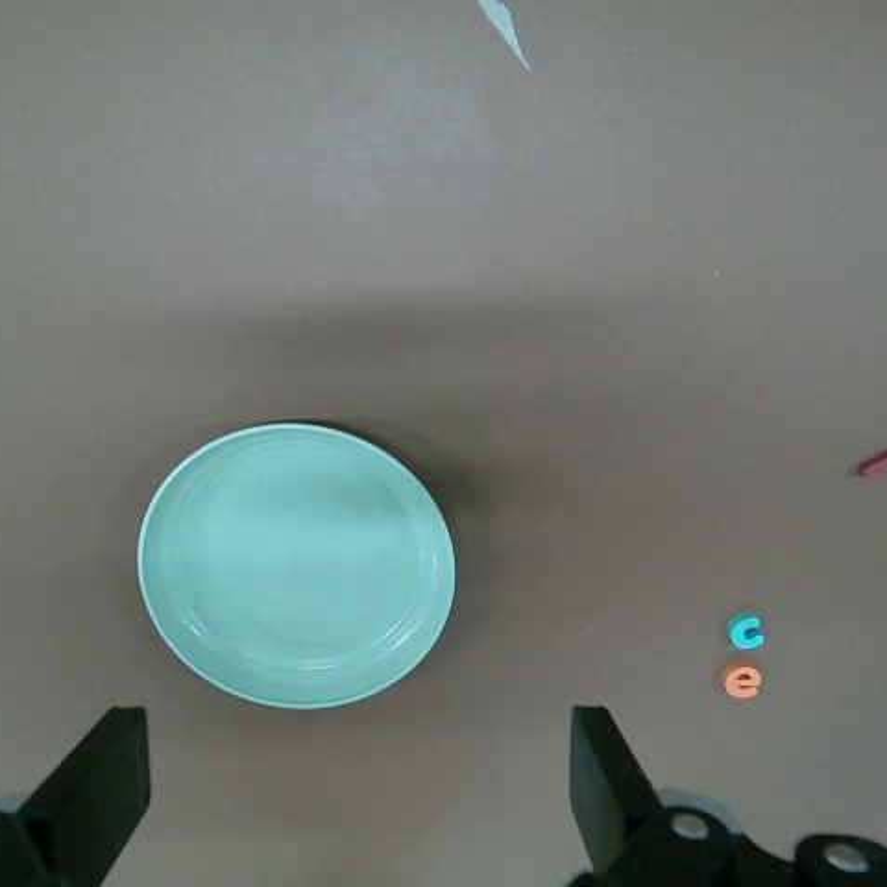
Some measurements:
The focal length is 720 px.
### How much do the fingers need to go left or right to get in line with the green plate at pixel (296, 564) (cm)? Roughly is fine.
left by 6 cm

### How much more forward travel do the fingers need to be level with the green plate at pixel (296, 564) (cm)? Roughly is fine.
roughly 30 cm

